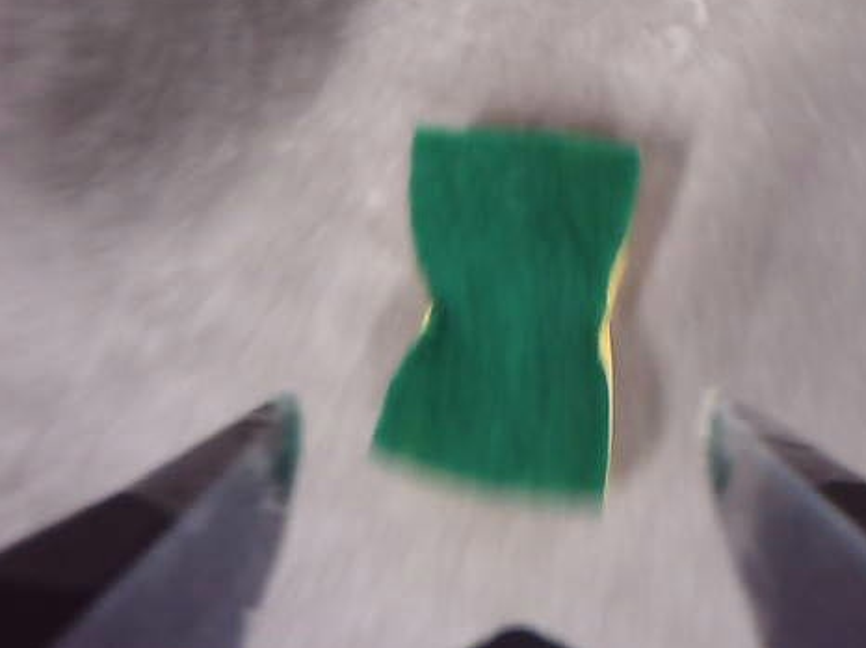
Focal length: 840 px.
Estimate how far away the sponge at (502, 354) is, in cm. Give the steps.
Physical span ≈ 9.7 cm
Endpoints: (487, 485), (528, 130)
Span in the image = sqrt((528 - 487)^2 + (485 - 130)^2) = 357 px
Depth = focal length * physical span / span in the image = 840 * 9.7 / 357 = 22.8 cm
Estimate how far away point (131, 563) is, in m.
0.082
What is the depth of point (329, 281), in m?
0.278
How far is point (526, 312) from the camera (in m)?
0.234
